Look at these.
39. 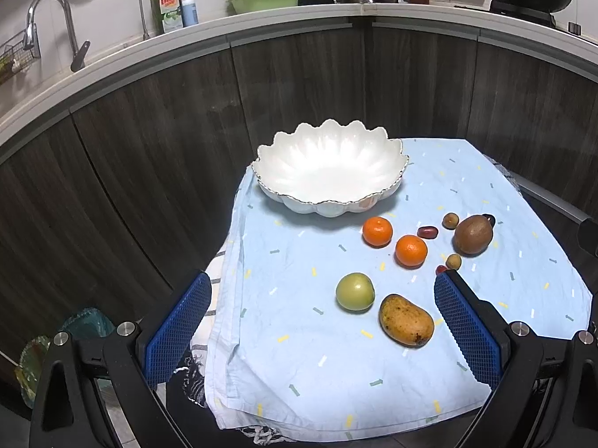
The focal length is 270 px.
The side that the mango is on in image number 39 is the right.
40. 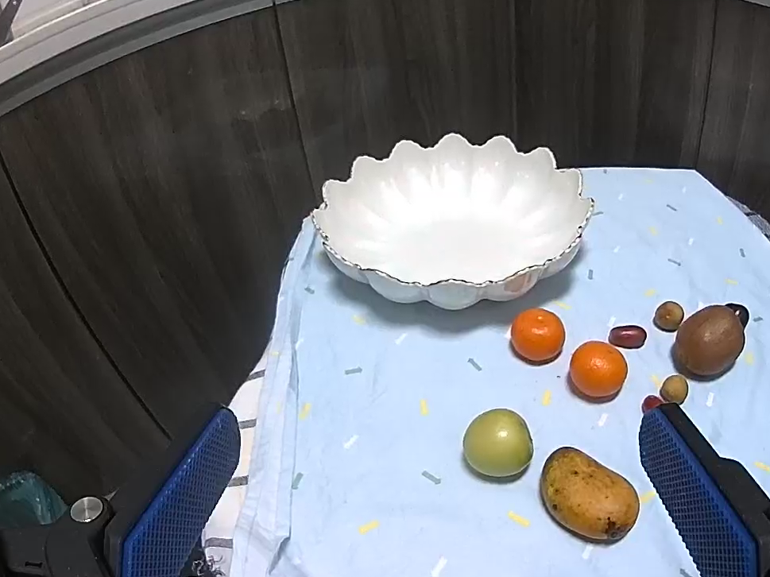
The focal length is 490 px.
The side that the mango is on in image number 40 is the right.
